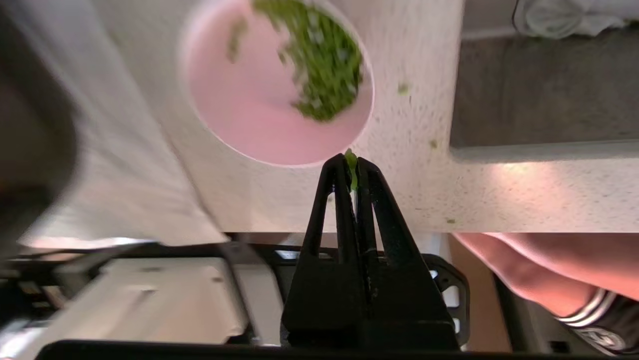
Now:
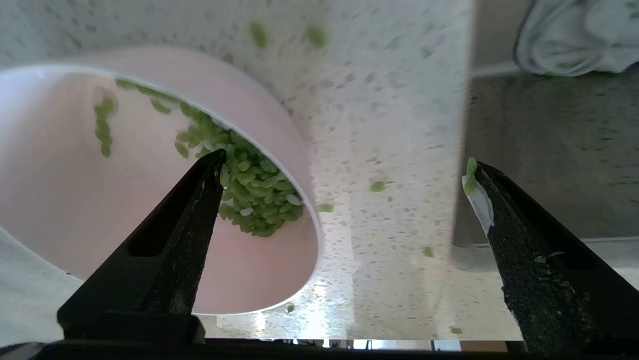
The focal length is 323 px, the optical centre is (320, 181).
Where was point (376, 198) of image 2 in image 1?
[401, 98]
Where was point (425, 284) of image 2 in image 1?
[430, 174]
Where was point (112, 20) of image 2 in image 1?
out of view
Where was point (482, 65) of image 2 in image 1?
[487, 28]
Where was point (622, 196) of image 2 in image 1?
[577, 120]
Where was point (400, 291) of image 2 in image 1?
[411, 181]
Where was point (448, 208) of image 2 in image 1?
[447, 106]
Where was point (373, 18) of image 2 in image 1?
out of view
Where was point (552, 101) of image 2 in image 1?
[539, 57]
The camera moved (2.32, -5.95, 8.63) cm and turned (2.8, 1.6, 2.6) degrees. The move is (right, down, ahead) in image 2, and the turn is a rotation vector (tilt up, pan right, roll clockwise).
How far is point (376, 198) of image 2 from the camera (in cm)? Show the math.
Same point in image 1: (401, 98)
Lens distortion: small
With the camera's turn undone = (401, 98) rotated by (-2.8, -1.6, -2.6) degrees = (387, 112)
Disparity in y = 112 - 198 = -86 px
Pixels from centre = 112 - 181 = -69 px
Depth = (focal length * move down - pixels from centre * move ahead) / disparity = (323 * (-5.95) - (-69) * 8.63) / (-86) = (-1921.85 - (-595.47)) / (-86) = -1326.38 / (-86) = 15.4 cm
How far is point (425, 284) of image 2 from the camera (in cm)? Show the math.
Same point in image 1: (430, 174)
Lens distortion: small
With the camera's turn undone = (430, 174) rotated by (-2.8, -1.6, -2.6) degrees = (420, 185)
Disparity in y = 185 - 284 = -99 px
Pixels from centre = 185 - 181 = 4 px
Depth = (focal length * move down - pixels from centre * move ahead) / disparity = (323 * (-5.95) - 4 * 8.63) / (-99) = (-1921.85 - 34.52) / (-99) = -1956.37 / (-99) = 19.8 cm
